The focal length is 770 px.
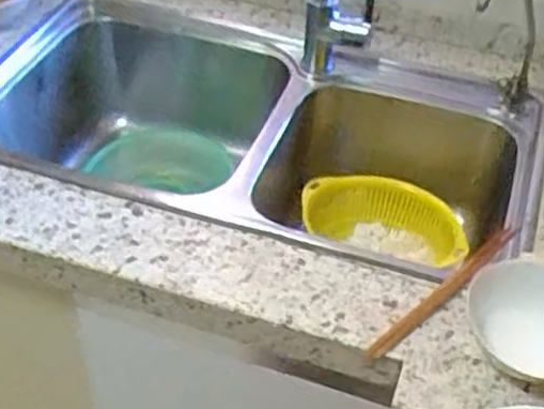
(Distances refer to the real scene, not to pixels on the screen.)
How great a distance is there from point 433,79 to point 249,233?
1.292 ft

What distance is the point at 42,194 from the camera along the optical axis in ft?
2.944

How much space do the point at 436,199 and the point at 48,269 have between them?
0.543m

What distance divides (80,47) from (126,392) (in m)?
0.566

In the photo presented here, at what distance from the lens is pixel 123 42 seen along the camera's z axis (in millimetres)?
1194

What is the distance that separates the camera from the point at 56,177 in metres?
0.920

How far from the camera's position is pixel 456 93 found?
1061 millimetres

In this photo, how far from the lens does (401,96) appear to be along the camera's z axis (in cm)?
108.9

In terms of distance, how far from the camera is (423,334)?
0.769 meters

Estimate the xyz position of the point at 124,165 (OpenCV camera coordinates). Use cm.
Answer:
(-24.0, -6.3, 126.4)

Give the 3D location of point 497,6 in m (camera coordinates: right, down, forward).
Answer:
(0.312, -0.273, 1.078)

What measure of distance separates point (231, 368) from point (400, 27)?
23.50 inches

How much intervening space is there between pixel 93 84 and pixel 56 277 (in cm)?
46.6

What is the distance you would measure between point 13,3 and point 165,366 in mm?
612

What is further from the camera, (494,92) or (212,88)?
(212,88)

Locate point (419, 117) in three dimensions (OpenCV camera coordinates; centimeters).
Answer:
(20.6, -12.1, 108.2)

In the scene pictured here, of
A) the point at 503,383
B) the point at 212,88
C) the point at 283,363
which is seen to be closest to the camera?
the point at 503,383

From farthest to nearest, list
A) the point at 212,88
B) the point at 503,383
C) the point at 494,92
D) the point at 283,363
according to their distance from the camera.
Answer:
the point at 212,88 > the point at 494,92 > the point at 283,363 > the point at 503,383

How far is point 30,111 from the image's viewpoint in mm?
1175

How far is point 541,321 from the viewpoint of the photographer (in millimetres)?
746

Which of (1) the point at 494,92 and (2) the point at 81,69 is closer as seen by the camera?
(1) the point at 494,92

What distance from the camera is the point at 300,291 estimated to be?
0.803 metres

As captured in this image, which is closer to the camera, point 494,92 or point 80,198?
point 80,198
